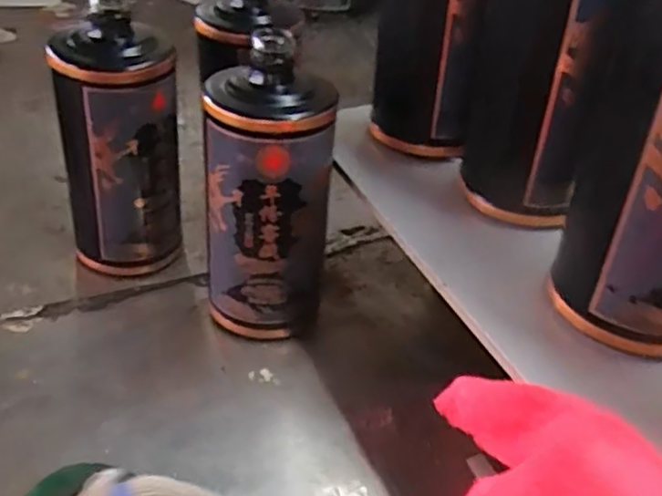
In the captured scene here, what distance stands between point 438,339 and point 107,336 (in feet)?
0.742

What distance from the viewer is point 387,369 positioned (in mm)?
469

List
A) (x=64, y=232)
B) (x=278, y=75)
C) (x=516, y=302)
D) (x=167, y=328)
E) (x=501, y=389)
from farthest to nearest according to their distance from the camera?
(x=64, y=232) > (x=167, y=328) > (x=278, y=75) > (x=516, y=302) > (x=501, y=389)

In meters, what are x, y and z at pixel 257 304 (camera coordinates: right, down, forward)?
(-0.048, 0.037, 0.457)

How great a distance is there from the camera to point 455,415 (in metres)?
0.333

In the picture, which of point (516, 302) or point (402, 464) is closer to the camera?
point (516, 302)

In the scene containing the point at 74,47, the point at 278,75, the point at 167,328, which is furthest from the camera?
the point at 167,328

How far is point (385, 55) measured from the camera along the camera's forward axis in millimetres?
444

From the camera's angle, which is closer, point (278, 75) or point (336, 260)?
point (278, 75)

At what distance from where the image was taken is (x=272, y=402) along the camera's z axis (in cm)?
43.3

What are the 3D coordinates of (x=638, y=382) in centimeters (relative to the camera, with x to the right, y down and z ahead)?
(13.9, 6.1, 31.4)

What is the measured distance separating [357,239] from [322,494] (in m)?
0.243

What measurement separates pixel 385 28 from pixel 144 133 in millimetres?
170

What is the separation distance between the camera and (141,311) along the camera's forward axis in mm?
495

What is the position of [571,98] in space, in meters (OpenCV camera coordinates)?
(0.119, -0.074, 0.345)

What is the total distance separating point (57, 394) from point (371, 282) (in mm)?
236

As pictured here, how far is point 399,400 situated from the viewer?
44.4 centimetres

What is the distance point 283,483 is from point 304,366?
0.091 metres

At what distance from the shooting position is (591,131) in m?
0.352

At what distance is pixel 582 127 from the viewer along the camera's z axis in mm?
352

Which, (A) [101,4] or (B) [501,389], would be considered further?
(A) [101,4]

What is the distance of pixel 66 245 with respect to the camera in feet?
1.776
